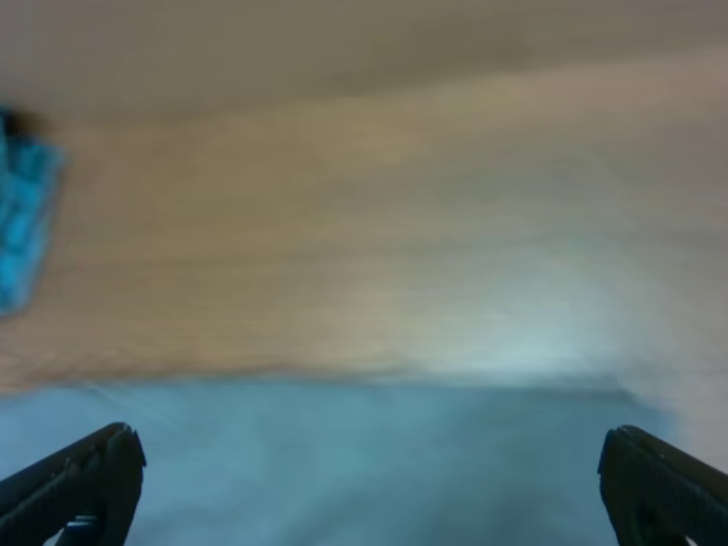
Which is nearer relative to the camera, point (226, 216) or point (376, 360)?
point (376, 360)

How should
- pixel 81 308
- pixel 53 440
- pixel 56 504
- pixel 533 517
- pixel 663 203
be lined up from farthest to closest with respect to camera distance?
pixel 81 308 → pixel 53 440 → pixel 663 203 → pixel 533 517 → pixel 56 504

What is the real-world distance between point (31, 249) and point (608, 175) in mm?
528

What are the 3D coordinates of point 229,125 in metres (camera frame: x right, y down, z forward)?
(-0.129, -0.143, 0.475)

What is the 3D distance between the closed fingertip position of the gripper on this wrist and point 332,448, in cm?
27.5

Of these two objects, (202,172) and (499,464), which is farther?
(202,172)

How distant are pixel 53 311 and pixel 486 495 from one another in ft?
1.334

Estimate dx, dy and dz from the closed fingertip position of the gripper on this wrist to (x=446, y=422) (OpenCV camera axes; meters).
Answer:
(0.056, 0.069, 0.245)

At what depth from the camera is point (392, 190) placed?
0.407 metres

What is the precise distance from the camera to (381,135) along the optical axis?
42.6 centimetres

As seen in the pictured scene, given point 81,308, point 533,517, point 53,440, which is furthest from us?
point 81,308

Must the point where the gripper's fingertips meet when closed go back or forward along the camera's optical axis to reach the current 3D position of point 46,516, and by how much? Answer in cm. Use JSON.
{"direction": "back", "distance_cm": 2.6}

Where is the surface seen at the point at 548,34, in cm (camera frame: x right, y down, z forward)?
(15.0, -19.4, 39.5)

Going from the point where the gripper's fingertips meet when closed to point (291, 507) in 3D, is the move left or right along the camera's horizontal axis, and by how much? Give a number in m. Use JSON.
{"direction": "left", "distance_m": 0.052}

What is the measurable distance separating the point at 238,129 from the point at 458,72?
0.690 feet

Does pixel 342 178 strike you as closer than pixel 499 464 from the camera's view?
No

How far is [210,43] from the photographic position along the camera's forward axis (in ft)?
1.356

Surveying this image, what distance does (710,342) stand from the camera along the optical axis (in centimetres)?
31.3

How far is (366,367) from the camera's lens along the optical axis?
366 millimetres

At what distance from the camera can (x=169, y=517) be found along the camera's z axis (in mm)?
367

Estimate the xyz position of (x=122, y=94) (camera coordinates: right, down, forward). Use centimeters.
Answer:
(-23.9, -17.6, 48.6)

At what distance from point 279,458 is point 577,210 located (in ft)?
0.938

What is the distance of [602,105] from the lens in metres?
0.384

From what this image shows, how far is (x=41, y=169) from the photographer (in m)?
0.514

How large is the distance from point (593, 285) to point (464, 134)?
0.524 feet

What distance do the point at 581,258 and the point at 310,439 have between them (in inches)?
9.29

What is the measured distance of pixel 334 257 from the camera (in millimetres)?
401
